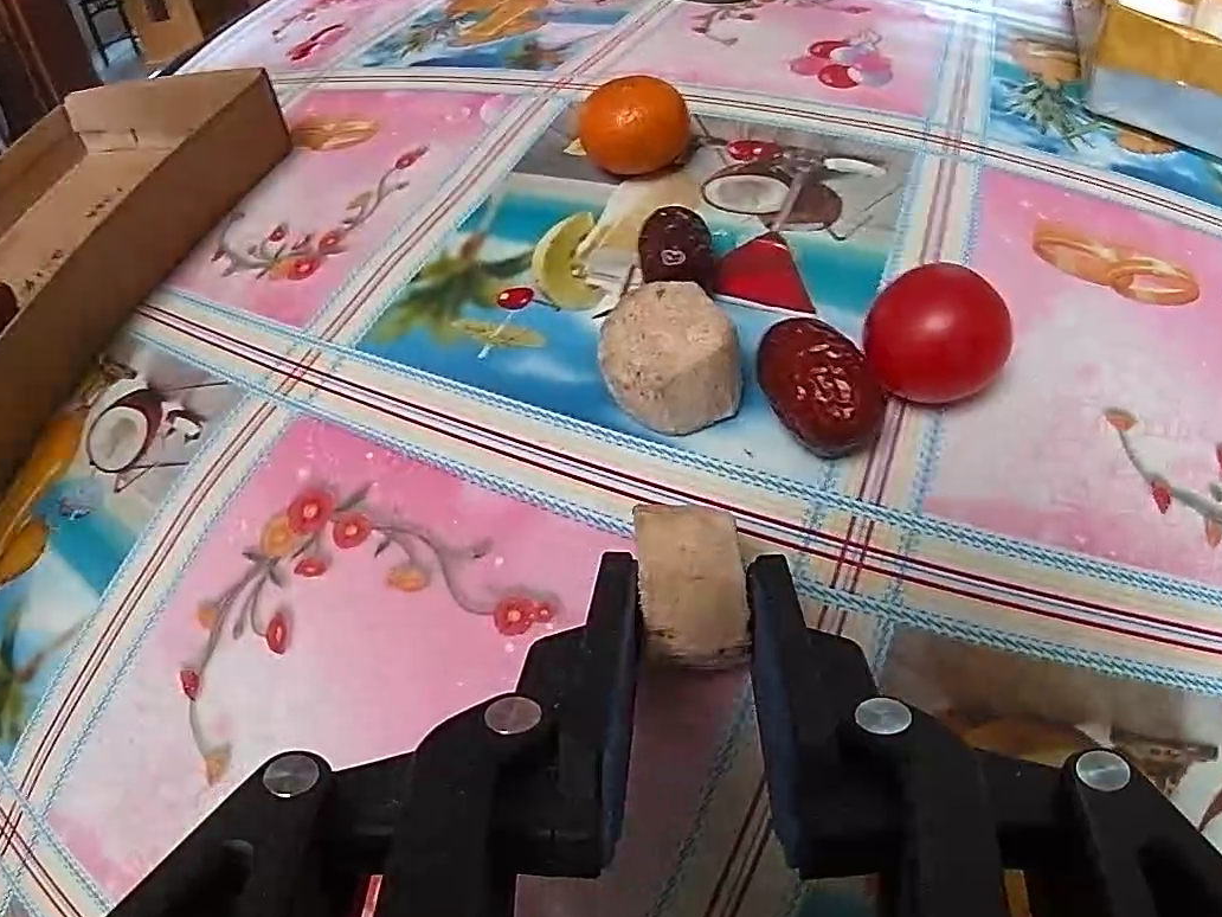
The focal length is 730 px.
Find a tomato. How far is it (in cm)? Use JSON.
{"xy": [934, 324], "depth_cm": 14.0}
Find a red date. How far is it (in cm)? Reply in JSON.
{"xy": [823, 393], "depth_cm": 14.0}
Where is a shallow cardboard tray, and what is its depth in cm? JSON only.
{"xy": [92, 168], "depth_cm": 28.0}
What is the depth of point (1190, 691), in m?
0.11
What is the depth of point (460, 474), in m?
0.15
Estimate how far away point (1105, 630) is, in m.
0.12
